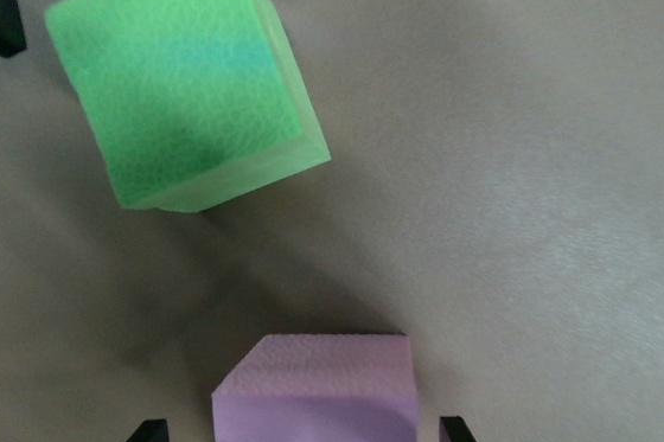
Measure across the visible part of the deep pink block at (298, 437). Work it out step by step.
Actual span ≈ 5.3 cm
Opposite edges: (216, 437), (415, 437)
Span in pixels = 415 - 216 = 199 px
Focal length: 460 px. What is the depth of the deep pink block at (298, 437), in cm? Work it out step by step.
Distance = focal length × actual span / span in pixels = 460 × 5.3 / 199 = 12.3 cm
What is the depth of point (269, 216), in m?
0.184
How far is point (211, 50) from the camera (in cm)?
11.5
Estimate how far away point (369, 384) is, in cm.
12.7
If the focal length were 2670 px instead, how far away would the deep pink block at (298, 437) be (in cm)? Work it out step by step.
Distance = focal length × actual span / span in pixels = 2670 × 5.3 / 199 = 71.1 cm
